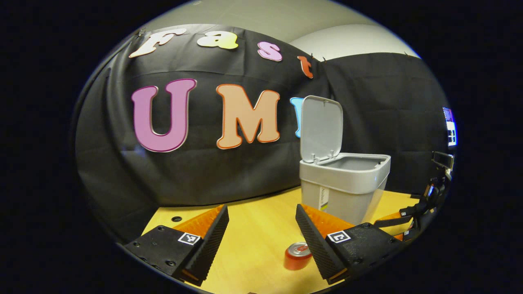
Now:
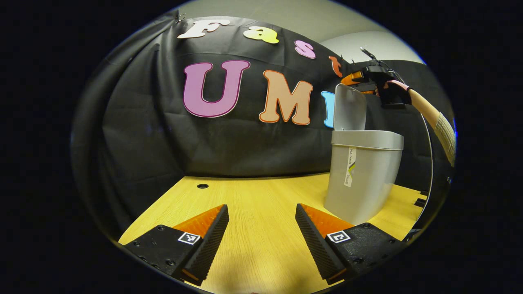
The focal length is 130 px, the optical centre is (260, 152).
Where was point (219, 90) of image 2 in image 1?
[167, 118]
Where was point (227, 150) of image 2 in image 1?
[190, 182]
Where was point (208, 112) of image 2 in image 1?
[161, 146]
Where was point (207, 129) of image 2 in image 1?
[165, 164]
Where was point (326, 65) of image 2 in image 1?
[294, 67]
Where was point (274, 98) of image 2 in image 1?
[232, 118]
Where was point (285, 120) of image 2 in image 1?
[249, 141]
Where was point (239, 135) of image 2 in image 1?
[199, 166]
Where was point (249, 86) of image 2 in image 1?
[201, 108]
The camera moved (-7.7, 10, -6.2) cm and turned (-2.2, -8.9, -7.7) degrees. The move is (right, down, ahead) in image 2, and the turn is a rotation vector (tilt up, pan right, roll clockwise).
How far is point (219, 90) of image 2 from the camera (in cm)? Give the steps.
Match in image 1: (167, 118)
Lens distortion: too large to triangulate
Depth by eye ~ 50.2 cm
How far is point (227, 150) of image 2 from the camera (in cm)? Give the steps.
Match in image 1: (190, 182)
Lens distortion: too large to triangulate
Depth by eye ~ 57.5 cm
